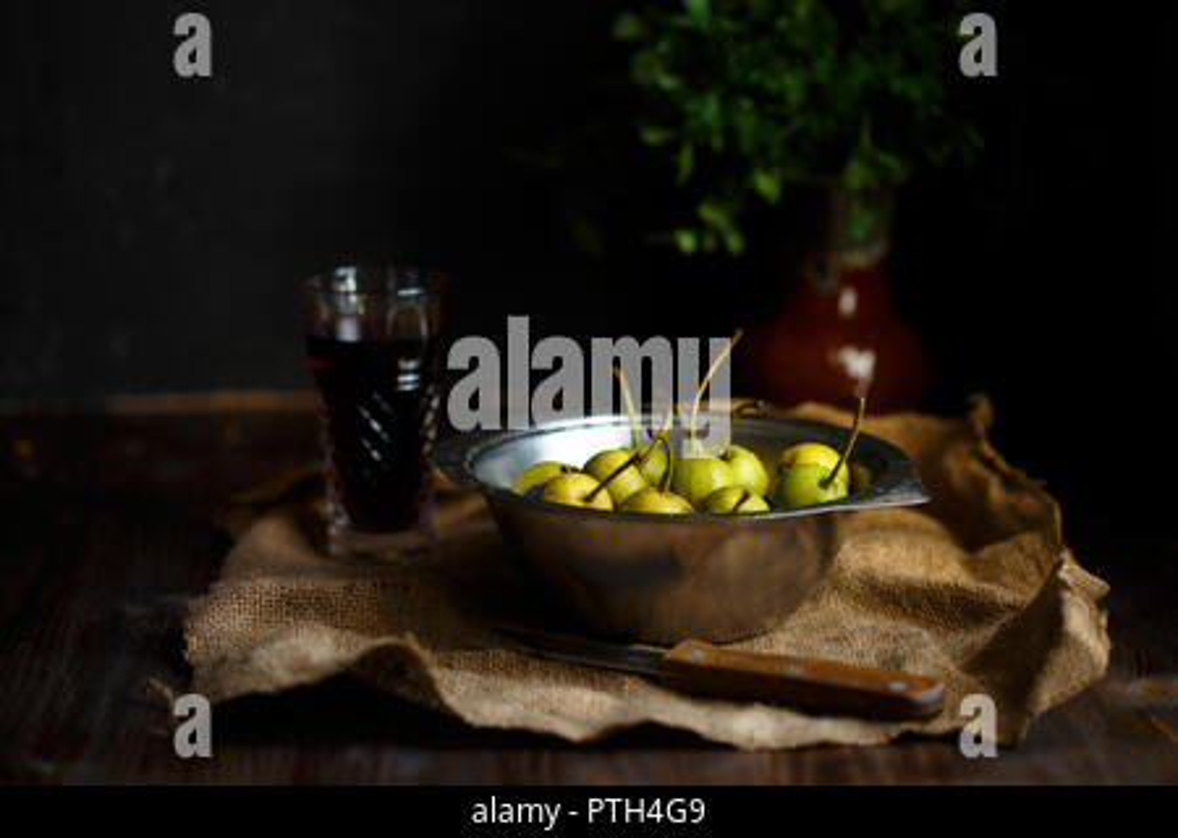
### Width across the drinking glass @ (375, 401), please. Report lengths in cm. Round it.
6 cm

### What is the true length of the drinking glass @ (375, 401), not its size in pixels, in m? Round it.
0.15 m

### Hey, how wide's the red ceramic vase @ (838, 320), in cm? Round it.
9 cm

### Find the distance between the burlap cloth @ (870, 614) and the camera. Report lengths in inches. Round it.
39 in

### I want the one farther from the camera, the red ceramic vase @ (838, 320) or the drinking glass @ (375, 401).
The red ceramic vase

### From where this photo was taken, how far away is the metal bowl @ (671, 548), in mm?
912 mm

